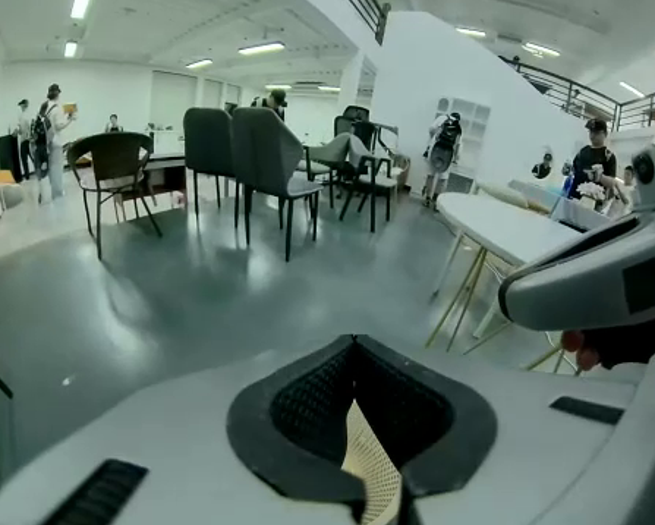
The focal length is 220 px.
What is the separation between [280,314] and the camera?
103.7 centimetres

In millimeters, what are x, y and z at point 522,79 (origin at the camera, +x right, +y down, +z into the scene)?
(3482, -3183, 2253)

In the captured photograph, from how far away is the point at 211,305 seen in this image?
3.321 feet

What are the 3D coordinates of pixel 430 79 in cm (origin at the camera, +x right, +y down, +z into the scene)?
(190.1, -342.2, 305.9)

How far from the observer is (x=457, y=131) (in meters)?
2.594

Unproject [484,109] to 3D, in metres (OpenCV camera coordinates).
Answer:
(2.777, -2.668, 2.785)

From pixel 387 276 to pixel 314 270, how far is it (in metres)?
0.475

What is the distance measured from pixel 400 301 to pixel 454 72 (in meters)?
4.429

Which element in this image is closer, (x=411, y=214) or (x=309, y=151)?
(x=309, y=151)

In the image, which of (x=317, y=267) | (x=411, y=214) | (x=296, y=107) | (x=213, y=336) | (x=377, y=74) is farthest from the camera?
(x=296, y=107)

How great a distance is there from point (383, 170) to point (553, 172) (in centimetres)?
339.9

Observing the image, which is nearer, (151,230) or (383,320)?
(383,320)

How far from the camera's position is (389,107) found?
12.089ft

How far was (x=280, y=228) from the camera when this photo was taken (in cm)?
179.6

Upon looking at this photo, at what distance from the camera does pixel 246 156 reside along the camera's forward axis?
1079 millimetres

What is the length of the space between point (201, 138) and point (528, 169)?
4.850 metres

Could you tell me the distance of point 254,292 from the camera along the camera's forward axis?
1.136 metres

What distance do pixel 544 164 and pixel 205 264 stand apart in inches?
203.62

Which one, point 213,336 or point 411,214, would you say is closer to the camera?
point 213,336

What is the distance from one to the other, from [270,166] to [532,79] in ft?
22.925

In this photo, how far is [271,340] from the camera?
91.0 cm

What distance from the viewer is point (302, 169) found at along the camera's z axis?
193.4cm

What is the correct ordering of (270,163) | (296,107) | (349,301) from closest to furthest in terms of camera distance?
(270,163) → (349,301) → (296,107)
